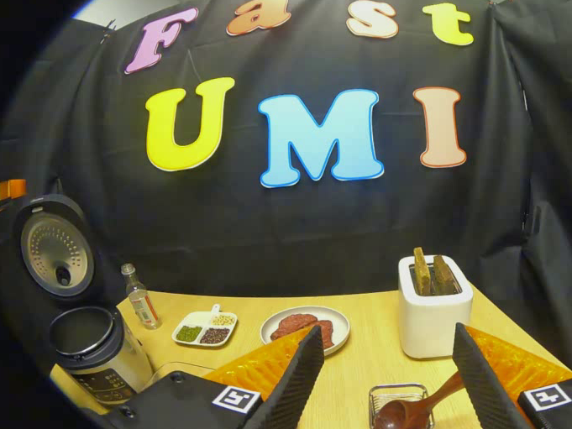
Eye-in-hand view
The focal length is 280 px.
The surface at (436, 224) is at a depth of 0.78 m.
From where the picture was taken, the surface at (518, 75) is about 0.61 m away.
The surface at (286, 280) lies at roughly 0.85 m from the camera.
